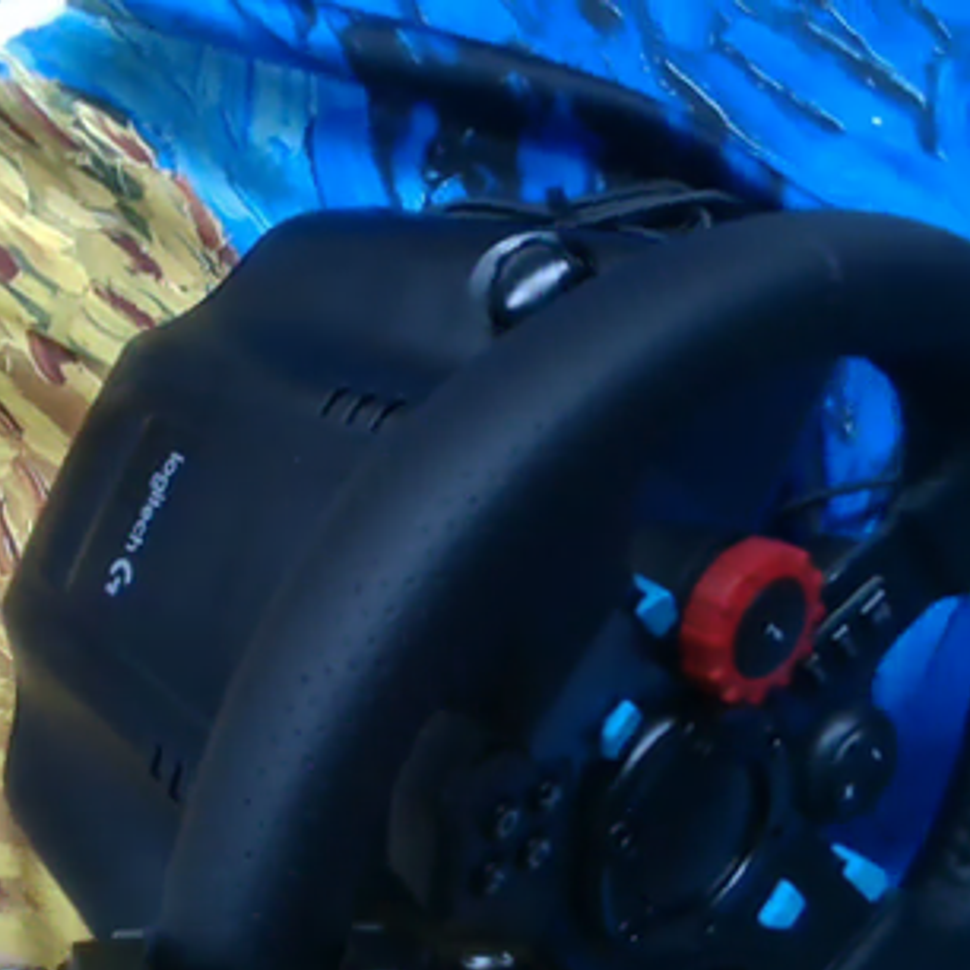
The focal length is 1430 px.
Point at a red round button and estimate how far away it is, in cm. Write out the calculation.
Position in the image: (752, 616)
Edges: (713, 696), (788, 546)
Size in pixels = √((788 - 713)² + (696 - 546)²) = 168 px
Physical size ≈ 3.4 cm
Depth = focal length · physical size / size in pixels = 1430 · 3.4 / 168 = 28.9 cm
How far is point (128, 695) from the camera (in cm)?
41.1
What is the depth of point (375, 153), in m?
0.503
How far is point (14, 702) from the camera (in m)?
0.527
